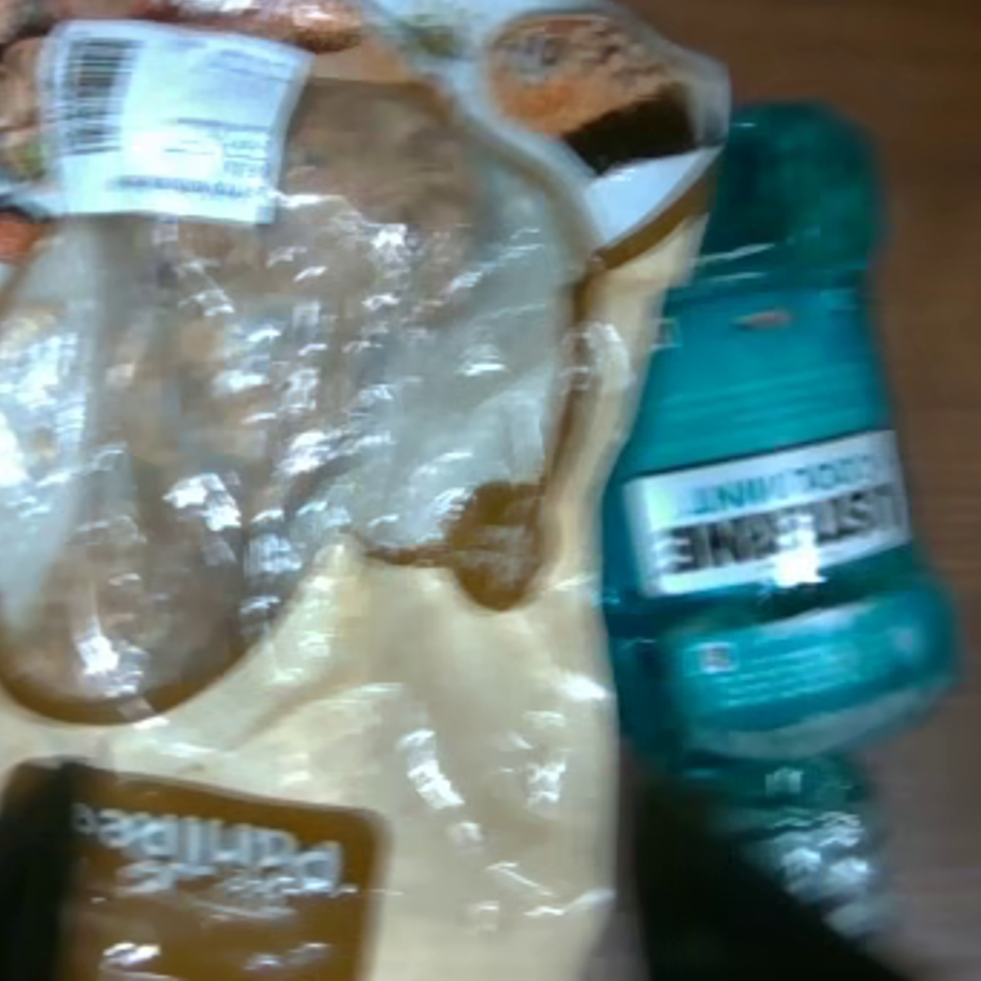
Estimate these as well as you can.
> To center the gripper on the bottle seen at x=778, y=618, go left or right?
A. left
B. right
B.
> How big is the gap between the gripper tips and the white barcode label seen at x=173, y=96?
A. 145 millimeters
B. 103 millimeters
A.
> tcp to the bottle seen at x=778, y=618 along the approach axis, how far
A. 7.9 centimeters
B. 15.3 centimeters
A.
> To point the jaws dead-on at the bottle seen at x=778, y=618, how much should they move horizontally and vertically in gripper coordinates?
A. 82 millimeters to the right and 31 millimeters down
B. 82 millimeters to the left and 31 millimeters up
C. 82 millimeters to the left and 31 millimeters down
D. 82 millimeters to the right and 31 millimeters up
A.
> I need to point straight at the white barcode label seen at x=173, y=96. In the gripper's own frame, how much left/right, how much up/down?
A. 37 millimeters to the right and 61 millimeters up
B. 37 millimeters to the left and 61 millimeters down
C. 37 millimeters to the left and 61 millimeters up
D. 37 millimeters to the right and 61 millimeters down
C.
